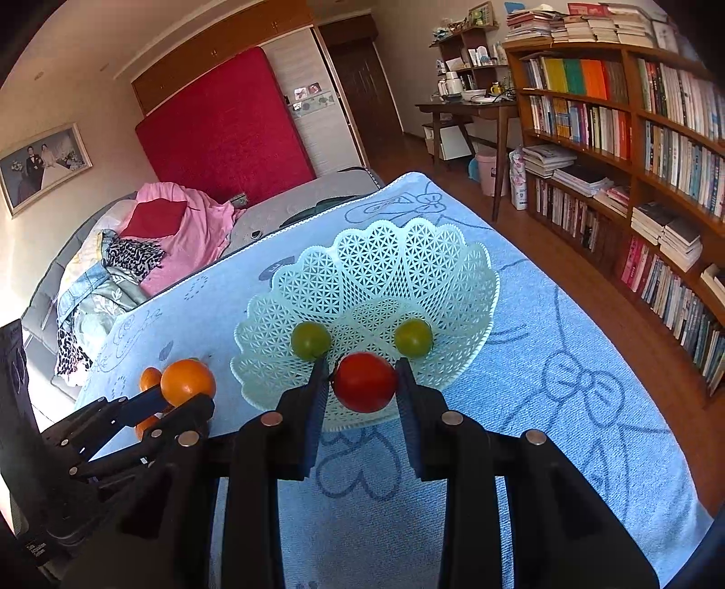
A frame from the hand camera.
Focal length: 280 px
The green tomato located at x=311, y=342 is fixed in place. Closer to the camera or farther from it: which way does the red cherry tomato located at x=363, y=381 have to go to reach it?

farther

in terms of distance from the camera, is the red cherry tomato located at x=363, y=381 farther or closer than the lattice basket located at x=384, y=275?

closer

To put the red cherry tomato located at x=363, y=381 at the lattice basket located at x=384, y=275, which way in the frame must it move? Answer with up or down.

up

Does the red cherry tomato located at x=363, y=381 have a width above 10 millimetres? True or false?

true

